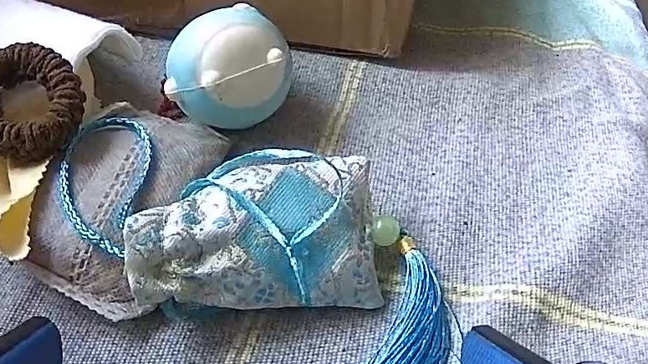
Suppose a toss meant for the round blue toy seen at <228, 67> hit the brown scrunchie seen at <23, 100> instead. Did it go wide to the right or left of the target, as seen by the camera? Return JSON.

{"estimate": "left"}

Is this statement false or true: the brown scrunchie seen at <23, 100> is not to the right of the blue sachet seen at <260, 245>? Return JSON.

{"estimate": "true"}

